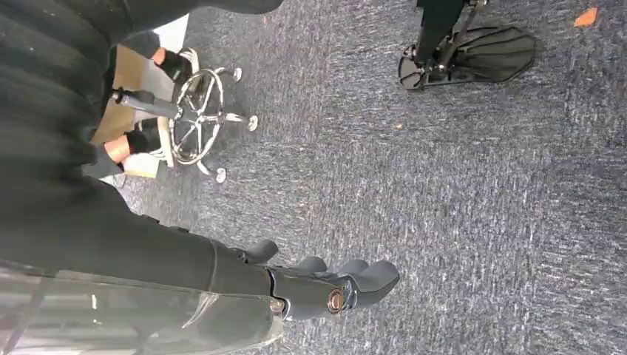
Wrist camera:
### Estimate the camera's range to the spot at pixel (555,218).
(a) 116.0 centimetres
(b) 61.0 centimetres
(b)

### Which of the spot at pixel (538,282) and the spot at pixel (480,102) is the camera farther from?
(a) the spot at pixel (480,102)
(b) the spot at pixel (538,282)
(a)

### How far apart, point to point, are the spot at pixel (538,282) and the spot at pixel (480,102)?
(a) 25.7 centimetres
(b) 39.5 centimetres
(b)

